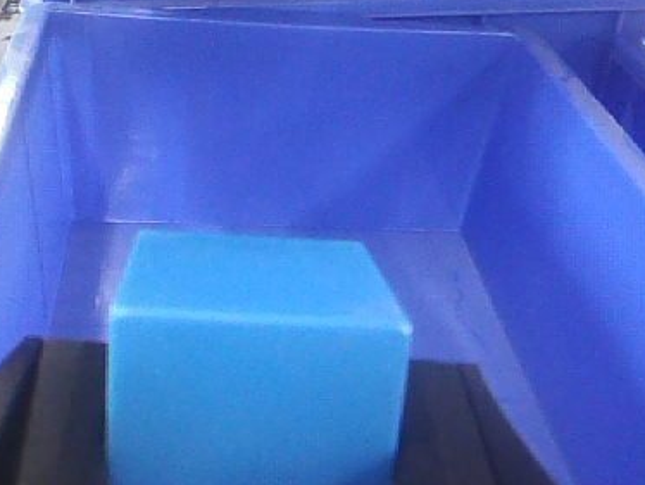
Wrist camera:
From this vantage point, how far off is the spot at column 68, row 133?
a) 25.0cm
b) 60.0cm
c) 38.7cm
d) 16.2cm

b) 60.0cm

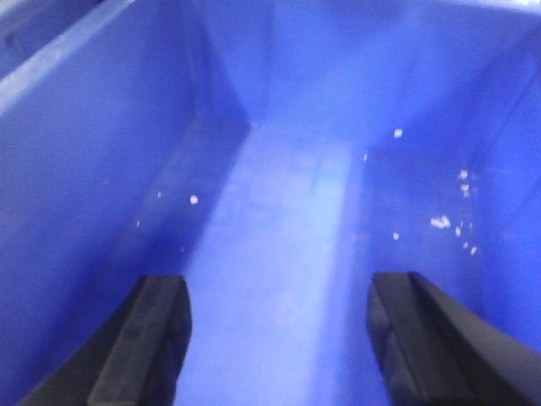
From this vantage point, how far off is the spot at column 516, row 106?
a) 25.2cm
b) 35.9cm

b) 35.9cm

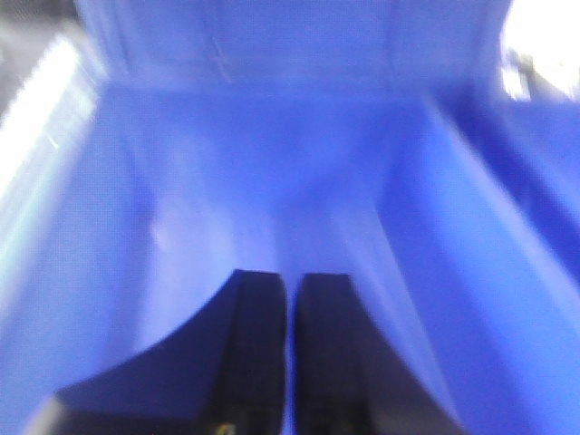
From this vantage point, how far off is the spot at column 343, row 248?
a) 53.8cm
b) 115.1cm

a) 53.8cm

